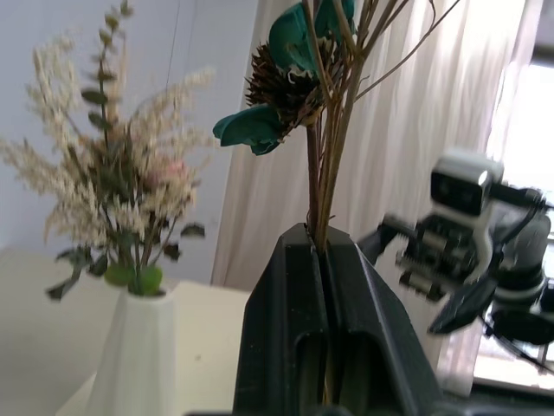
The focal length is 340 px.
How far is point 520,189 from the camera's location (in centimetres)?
23.5

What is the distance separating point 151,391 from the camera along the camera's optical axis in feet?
0.932

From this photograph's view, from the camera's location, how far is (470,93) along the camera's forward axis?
4.243ft

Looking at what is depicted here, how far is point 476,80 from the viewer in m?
1.284

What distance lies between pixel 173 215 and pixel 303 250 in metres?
0.230

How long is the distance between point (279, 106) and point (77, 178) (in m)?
0.209

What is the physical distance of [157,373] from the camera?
285 mm

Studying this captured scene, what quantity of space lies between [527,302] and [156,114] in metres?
0.428

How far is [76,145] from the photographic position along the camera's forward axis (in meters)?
0.240

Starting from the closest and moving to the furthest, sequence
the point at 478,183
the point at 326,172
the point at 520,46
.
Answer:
the point at 326,172
the point at 478,183
the point at 520,46

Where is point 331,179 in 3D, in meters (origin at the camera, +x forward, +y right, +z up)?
(0.086, 0.014, 0.008)

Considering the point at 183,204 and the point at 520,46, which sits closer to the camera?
the point at 183,204

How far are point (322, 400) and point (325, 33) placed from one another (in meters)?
0.083

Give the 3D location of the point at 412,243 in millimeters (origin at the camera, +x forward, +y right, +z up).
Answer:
(270, 107, -27)

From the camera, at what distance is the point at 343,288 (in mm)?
66

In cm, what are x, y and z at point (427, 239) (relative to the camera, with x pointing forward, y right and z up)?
(26.1, 11.5, -2.3)

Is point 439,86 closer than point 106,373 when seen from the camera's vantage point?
No

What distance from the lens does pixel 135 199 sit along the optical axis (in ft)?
0.843

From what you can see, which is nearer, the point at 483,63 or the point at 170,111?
the point at 170,111

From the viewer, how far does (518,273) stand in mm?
366

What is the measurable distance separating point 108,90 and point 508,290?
1.468 feet

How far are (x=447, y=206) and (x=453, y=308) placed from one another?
0.289 ft

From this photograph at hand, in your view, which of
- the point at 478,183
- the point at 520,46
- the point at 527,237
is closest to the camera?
the point at 478,183
